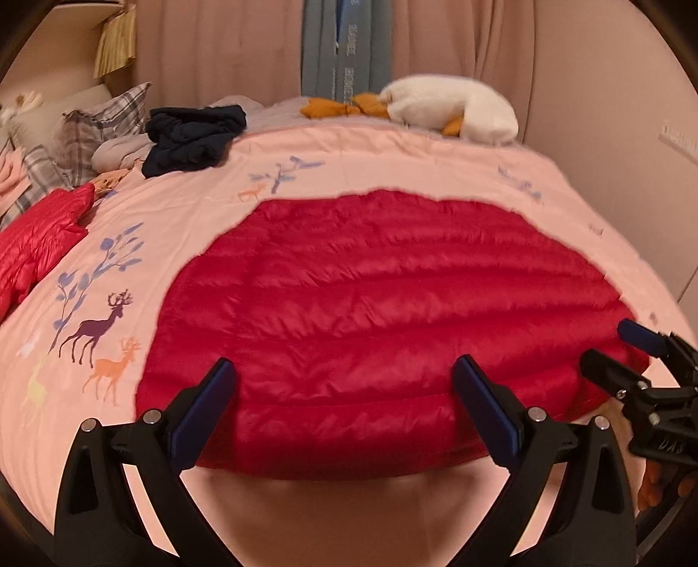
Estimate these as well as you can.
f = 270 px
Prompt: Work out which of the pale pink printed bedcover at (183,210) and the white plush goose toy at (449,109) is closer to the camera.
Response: That would be the pale pink printed bedcover.

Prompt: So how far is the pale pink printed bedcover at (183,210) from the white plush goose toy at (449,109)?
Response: Somewhere around 78 cm.

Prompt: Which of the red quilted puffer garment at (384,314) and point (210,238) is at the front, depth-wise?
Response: The red quilted puffer garment at (384,314), it seems.

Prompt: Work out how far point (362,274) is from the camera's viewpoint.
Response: I'd say 16 cm.

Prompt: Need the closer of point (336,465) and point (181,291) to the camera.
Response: That's point (336,465).

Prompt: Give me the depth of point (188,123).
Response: The camera is 53 cm from point (188,123).

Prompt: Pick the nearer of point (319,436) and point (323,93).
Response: Point (319,436), it seems.

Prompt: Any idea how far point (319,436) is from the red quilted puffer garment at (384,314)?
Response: I get 7 cm.

